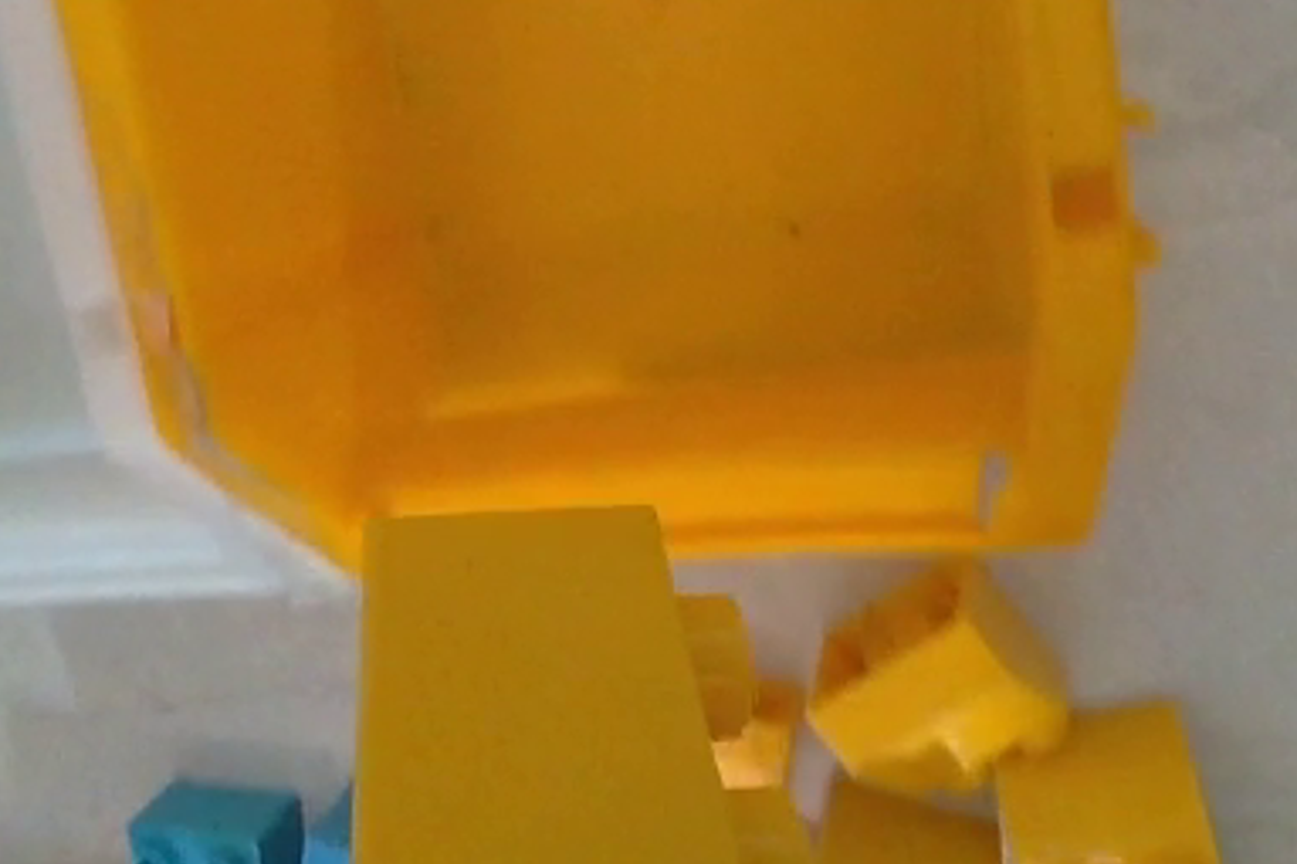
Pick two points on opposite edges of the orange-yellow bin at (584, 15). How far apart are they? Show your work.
Actual size ≈ 12.0 cm
Edge pixels: (83, 92), (1116, 74)
Size in pixels = √((1116 - 83)² + (92 - 74)²) = 1033 px
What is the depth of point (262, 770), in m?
0.29
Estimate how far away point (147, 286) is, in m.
0.17
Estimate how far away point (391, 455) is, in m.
0.21
